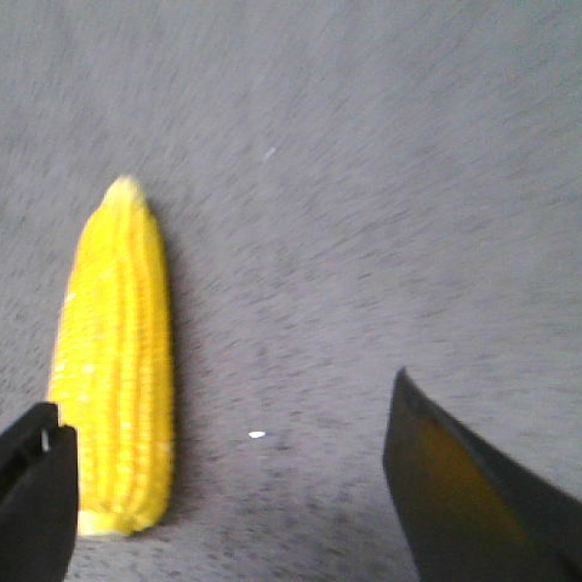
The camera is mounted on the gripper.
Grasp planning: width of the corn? Roughly 5.0cm
